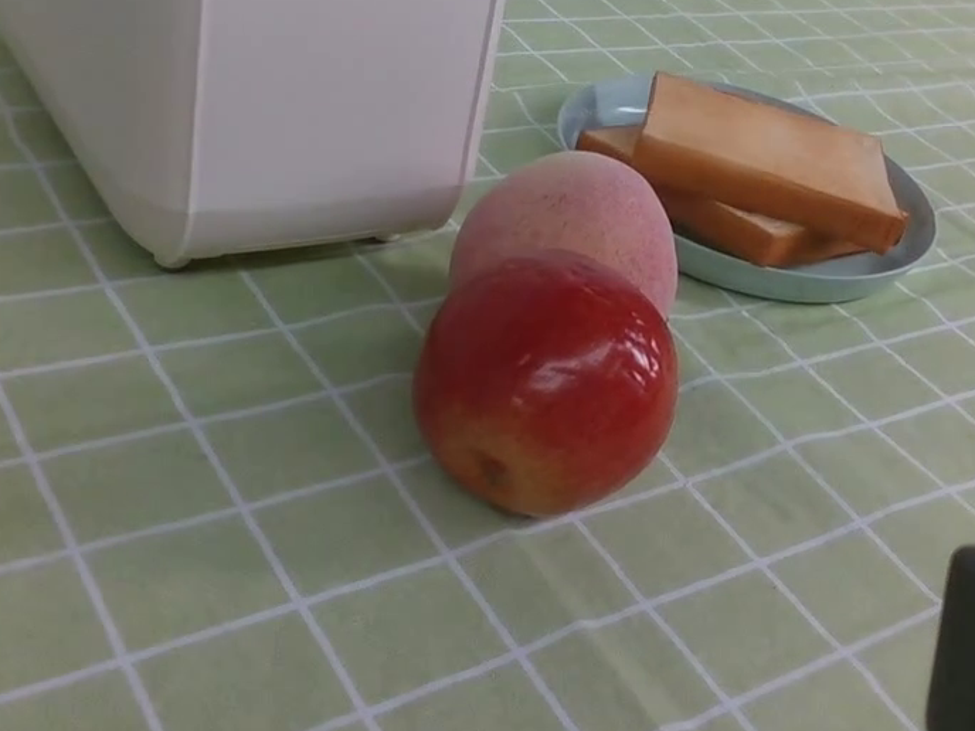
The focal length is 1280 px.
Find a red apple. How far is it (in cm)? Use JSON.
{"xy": [550, 361], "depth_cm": 34.6}
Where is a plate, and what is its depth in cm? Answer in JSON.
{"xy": [839, 279], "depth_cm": 52.1}
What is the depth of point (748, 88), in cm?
68.5
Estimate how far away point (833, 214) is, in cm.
52.4
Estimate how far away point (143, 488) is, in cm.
35.1
